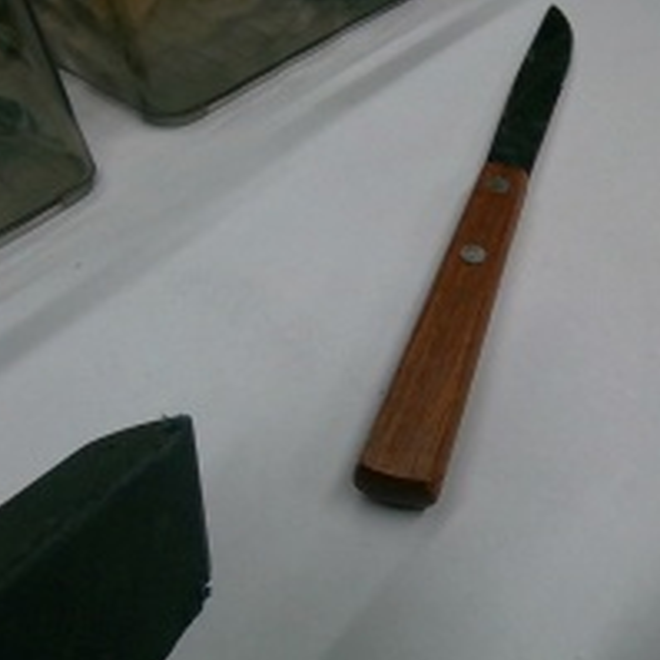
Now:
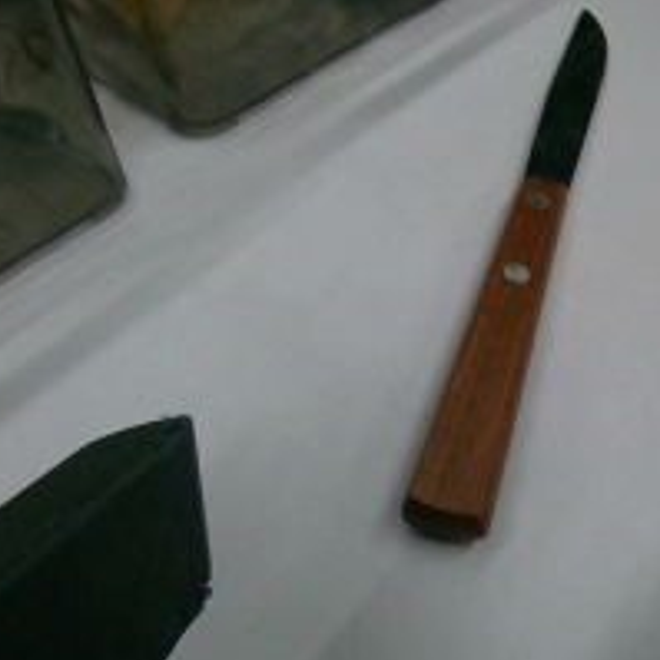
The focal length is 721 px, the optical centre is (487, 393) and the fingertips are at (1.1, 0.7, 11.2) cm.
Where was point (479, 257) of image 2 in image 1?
[439, 239]
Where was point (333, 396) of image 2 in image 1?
[292, 371]
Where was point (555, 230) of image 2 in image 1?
[514, 213]
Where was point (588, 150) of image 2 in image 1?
[551, 138]
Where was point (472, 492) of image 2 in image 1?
[421, 459]
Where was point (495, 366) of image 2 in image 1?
[449, 341]
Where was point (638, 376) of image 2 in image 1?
[593, 353]
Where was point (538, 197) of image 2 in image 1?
[497, 182]
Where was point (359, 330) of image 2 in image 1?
[320, 309]
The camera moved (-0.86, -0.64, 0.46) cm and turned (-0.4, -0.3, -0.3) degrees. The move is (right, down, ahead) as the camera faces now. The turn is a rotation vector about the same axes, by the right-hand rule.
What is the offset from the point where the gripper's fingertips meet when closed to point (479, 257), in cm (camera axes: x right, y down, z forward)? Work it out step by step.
Match in image 1: (439, 239)
Lens distortion: small
Corrected for the turn = (439, 239) rotated by (0.4, 0.3, 0.3) degrees = (444, 234)
Disparity in x = 444 - 479 = -35 px
Pixels from centre = 444 - 487 = -43 px
Depth = (focal length * move right - pixels from centre * move ahead) / disparity = (721 * (-0.86) - (-43) * 0.46) / (-35) = (-620.06 - (-19.78)) / (-35) = -600.28 / (-35) = 17.2 cm
Right of the camera = (x - centre x) * depth / focal length = (479 - 487) * 17.2 / 721 = -0.2 cm
Down from the camera = (y - centre y) * depth / focal length = (257 - 393) * 17.2 / 721 = -3.2 cm
From the fingertips = (right, down, depth) - fingertips = (-0.2, -3.2, 17.2) - (1.1, 0.7, 11.2) = (-1.3, -3.9, 6.0) cm
Is that point where the fingertips would close? no
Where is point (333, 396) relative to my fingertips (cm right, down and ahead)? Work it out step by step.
Match in image 1: (292, 371)
Lens distortion: small
Corrected for the turn = (292, 371) rotated by (0.4, 0.3, 0.3) degrees = (296, 365)
Disparity in x = 296 - 333 = -37 px
Pixels from centre = 296 - 487 = -191 px
Depth = (focal length * move right - pixels from centre * move ahead) / disparity = (721 * (-0.86) - (-191) * 0.46) / (-37) = (-620.06 - (-87.86)) / (-37) = -532.2 / (-37) = 14.4 cm
Right of the camera = (x - centre x) * depth / focal length = (333 - 487) * 14.4 / 721 = -3.1 cm
Down from the camera = (y - centre y) * depth / focal length = (396 - 393) * 14.4 / 721 = 0.1 cm
From the fingertips = (right, down, depth) - fingertips = (-3.1, 0.1, 14.4) - (1.1, 0.7, 11.2) = (-4.2, -0.6, 3.2) cm
Is that point where the fingertips would close? no
